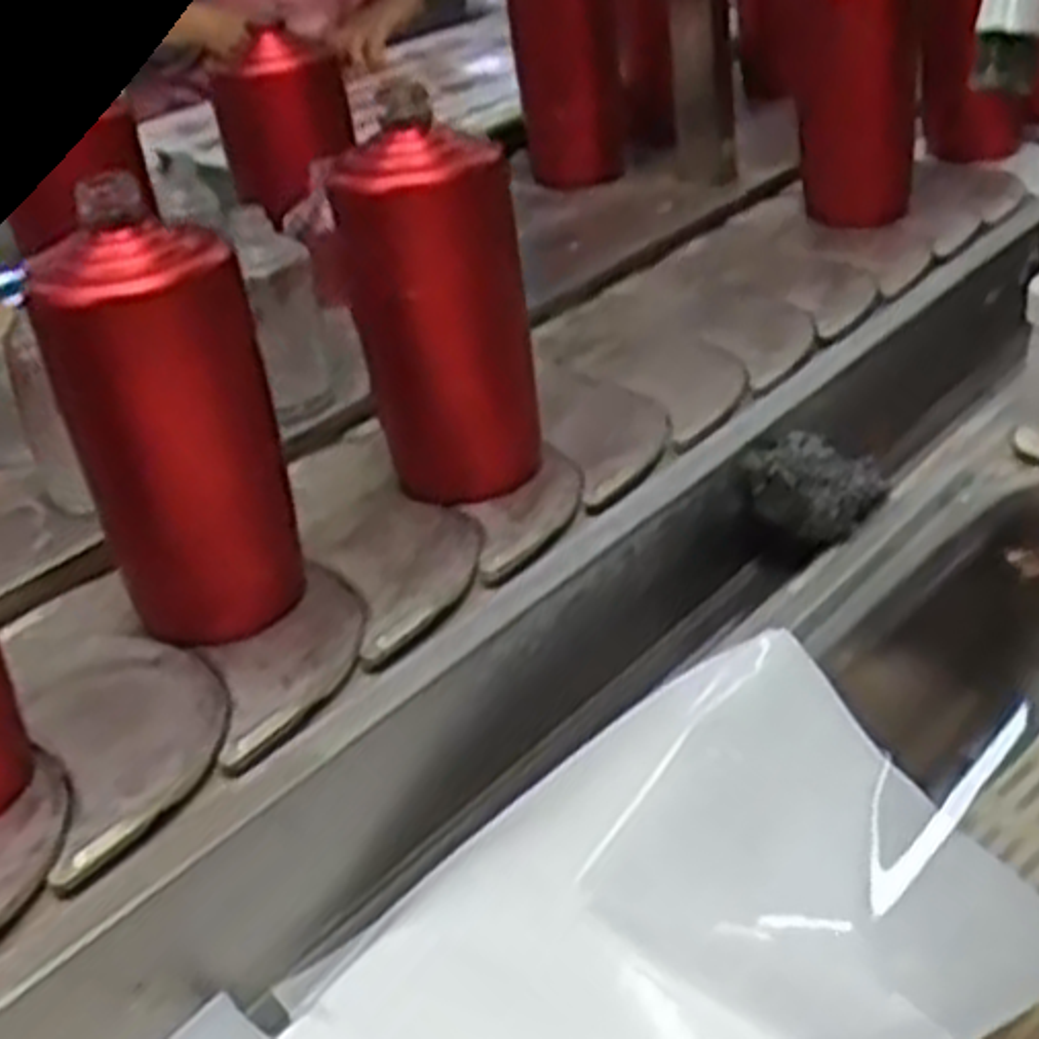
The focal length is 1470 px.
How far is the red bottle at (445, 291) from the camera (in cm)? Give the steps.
Edge pixels: (398, 82), (482, 500)
True size ~ 20.6 cm
Size in the image = sqrt((482 - 398)**2 + (500 - 82)**2) = 426 px
Depth = focal length * true size / size in the image = 1470 * 20.6 / 426 = 71.1 cm
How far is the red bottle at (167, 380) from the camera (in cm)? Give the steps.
Edge pixels: (96, 177), (250, 636)
True size ~ 20.4 cm
Size in the image = sqrt((250 - 96)**2 + (636 - 177)**2) = 484 px
Depth = focal length * true size / size in the image = 1470 * 20.4 / 484 = 62.0 cm
